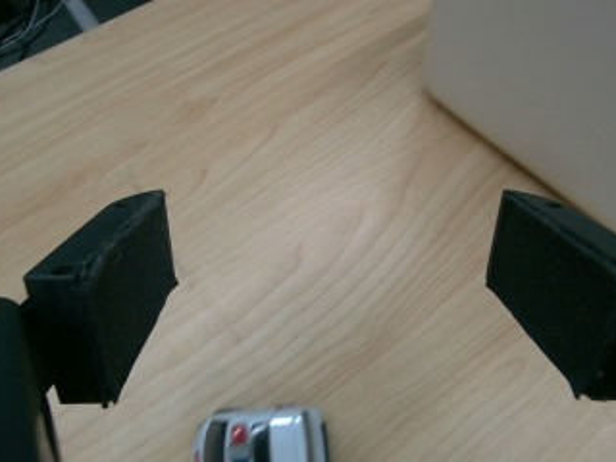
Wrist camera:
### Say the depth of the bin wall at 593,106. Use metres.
It's about 0.200m away.

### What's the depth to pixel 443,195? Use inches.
The depth is 10.9in.

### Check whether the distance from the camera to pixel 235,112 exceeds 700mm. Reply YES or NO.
NO

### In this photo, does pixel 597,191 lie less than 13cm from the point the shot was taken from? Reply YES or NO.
NO

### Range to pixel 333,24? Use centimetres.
Somewhere near 38.8cm.

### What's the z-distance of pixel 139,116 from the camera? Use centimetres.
Around 34.5cm.

